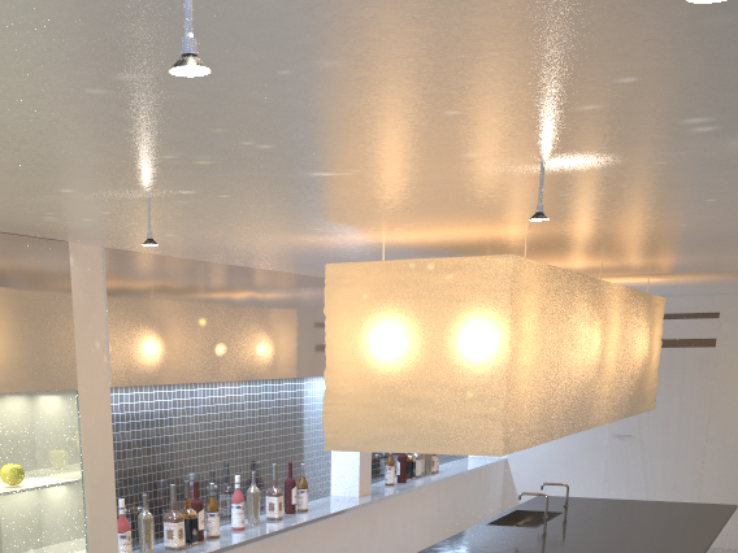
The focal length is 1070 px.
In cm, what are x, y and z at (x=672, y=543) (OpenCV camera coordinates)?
(101, 83, 359)

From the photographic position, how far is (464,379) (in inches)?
99.8

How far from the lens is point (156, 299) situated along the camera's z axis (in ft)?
10.1

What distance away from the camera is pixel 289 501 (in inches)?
153

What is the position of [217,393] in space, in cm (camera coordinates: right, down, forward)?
(-48, 35, 361)

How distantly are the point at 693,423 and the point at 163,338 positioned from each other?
3555 mm

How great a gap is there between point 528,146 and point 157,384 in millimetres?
1895

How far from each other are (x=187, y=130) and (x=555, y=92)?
44 cm

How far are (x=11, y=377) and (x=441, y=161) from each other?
1.21 m

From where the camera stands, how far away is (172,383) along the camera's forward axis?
3.11m

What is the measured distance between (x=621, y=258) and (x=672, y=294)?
2.23 m

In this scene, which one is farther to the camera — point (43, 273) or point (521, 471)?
point (521, 471)

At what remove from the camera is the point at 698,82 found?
51.2 inches

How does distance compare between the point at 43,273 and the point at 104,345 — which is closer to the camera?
the point at 43,273

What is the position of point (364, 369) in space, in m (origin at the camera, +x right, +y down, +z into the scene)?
(-0.01, 0.20, 2.62)

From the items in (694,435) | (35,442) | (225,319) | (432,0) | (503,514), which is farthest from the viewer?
(694,435)

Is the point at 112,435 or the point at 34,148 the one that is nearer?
the point at 34,148

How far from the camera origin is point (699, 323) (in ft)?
19.2

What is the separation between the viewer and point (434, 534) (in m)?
5.03

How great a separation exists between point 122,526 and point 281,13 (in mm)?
2128

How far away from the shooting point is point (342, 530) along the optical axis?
4023 mm

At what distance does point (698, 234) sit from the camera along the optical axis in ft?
9.33

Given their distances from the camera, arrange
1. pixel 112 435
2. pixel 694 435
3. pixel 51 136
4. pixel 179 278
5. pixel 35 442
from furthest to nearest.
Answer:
1. pixel 694 435
2. pixel 179 278
3. pixel 112 435
4. pixel 35 442
5. pixel 51 136
